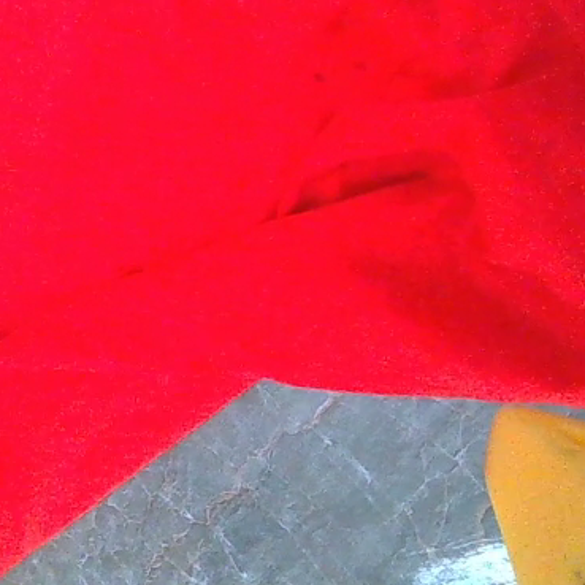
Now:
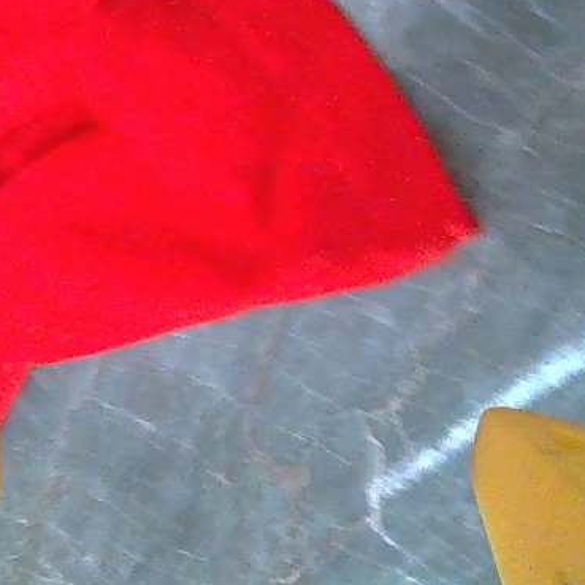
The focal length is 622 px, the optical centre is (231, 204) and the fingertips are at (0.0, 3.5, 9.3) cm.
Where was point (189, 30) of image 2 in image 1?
out of view
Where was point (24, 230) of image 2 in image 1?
[318, 257]
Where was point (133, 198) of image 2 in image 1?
[453, 261]
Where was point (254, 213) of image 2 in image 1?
out of view
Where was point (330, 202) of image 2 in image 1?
out of view
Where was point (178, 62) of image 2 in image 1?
[569, 150]
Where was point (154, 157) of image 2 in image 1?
[496, 230]
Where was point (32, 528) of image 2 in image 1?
[196, 526]
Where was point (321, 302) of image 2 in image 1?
out of view
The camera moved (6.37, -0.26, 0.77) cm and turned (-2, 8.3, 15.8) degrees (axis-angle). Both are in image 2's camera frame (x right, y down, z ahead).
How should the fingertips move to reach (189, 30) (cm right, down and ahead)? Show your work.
Match in image 1: out of view, so can't triangulate
Depth ≈ 14.5 cm
Right of the camera = (x − centre x) × depth ÷ focal length = (189 − 231) × 14.5 ÷ 622 = -1.0 cm
Down from the camera = (y − centre y) × depth ÷ focal length = (30 − 204) × 14.5 ÷ 622 = -4.1 cm
From the fingertips = (right, down, depth) − fingertips = (-1.0, -4.1, 14.5) − (0.0, 3.5, 9.3) = (-1.0, -7.6, 5.2) cm
Is that point where the fingertips would close? no
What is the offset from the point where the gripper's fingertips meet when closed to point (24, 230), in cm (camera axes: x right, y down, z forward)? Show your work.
Match in image 1: (318, 257)
Lens distortion: small
With the camera's turn undone = (318, 257) rotated by (2, -8.3, -15.8) degrees = (236, 222)
Disparity in x = 236 − 24 = 212 px
Pixels from centre = 236 − 231 = 5 px
Depth = (focal length × move right − pixels from centre × move ahead) ÷ disparity = (622 × 6.37 − 5 × 0.77) ÷ 212 = (3962.14 − 3.85) ÷ 212 = 3958.29 ÷ 212 = 18.7 cm
Right of the camera = (x − centre x) × depth ÷ focal length = (24 − 231) × 18.7 ÷ 622 = -6.2 cm
Down from the camera = (y − centre y) × depth ÷ focal length = (230 − 204) × 18.7 ÷ 622 = 0.8 cm
From the fingertips = (right, down, depth) − fingertips = (-6.2, 0.8, 18.7) − (0.0, 3.5, 9.3) = (-6.2, -2.7, 9.4) cm
Is that point where the fingertips would close? no
